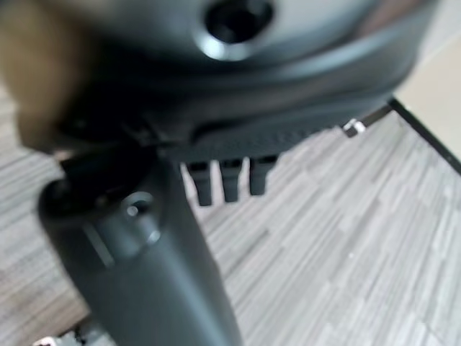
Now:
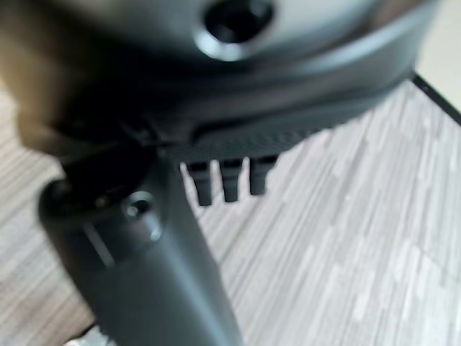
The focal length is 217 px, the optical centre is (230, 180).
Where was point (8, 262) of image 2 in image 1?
[13, 253]
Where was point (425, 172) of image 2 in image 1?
[441, 243]
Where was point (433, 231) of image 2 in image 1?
[444, 309]
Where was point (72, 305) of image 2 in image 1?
[57, 308]
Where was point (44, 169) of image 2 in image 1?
hidden
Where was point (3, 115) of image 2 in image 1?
hidden
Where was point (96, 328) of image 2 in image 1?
[73, 336]
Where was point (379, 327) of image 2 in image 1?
out of view
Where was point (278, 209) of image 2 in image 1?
[275, 253]
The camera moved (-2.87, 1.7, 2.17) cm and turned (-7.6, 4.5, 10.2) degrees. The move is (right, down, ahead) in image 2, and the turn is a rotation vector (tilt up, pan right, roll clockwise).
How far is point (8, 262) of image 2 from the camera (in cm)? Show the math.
Same point in image 1: (13, 253)
Lens distortion: small
Corrected for the turn = (13, 253) rotated by (7.6, -4.5, -10.2) degrees = (3, 266)
Disparity in x = 3 - 8 = -5 px, too small to triangulate
Depth by eye ≈ 37.4 cm
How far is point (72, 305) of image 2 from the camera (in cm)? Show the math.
Same point in image 1: (57, 308)
Lens distortion: small
Corrected for the turn = (57, 308) rotated by (7.6, -4.5, -10.2) degrees = (66, 307)
Disparity in x = 66 - 72 = -6 px, too small to triangulate
Depth by eye ≈ 39.3 cm
